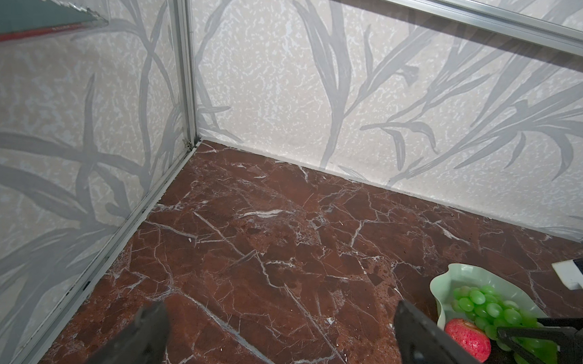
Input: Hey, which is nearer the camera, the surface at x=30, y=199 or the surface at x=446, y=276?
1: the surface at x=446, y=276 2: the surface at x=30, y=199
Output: 2
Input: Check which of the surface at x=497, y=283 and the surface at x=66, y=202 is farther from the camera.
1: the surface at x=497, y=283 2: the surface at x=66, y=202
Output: 1
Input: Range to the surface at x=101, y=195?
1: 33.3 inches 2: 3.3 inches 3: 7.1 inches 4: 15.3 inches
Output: 4
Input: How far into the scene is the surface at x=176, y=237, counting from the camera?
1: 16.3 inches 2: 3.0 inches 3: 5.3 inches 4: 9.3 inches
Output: 1
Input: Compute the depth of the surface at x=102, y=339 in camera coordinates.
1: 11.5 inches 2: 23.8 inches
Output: 1
